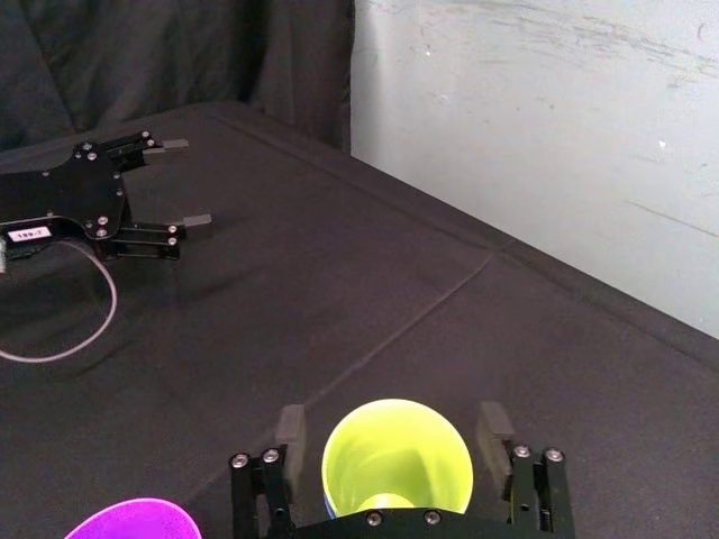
> Give me the range from the camera to pixel <472, 221>. In inches, please. Reply in plain English.
The distance from the camera to pixel <472, 221> is 19.4 inches.
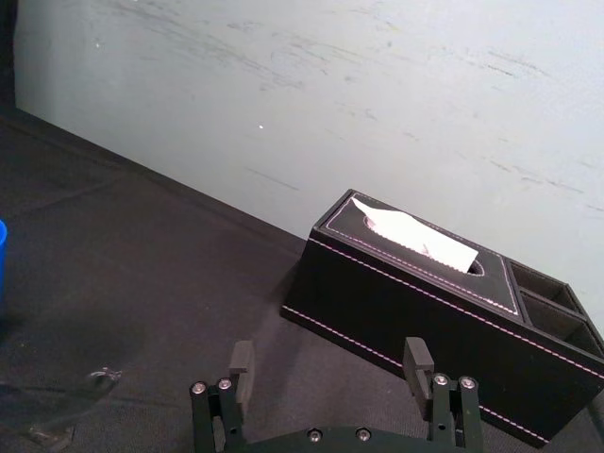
> Give me the range from the camera to pixel <20, 30>. In inches, please. Reply in plain English.
The distance from the camera to pixel <20, 30> is 32.4 inches.
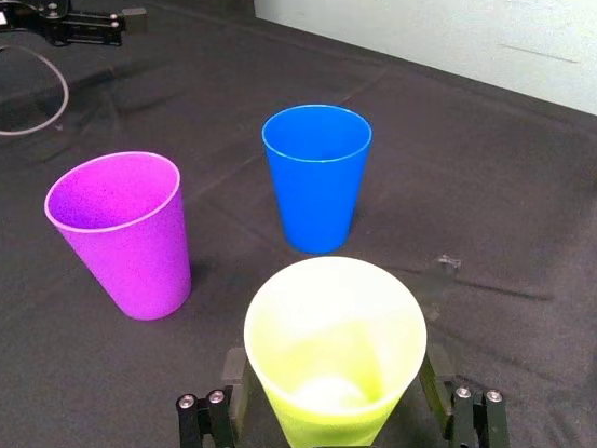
> Give me the range from the camera to pixel <87, 205>. In inches, please. Reply in plain English.
The distance from the camera to pixel <87, 205> is 9.1 inches.
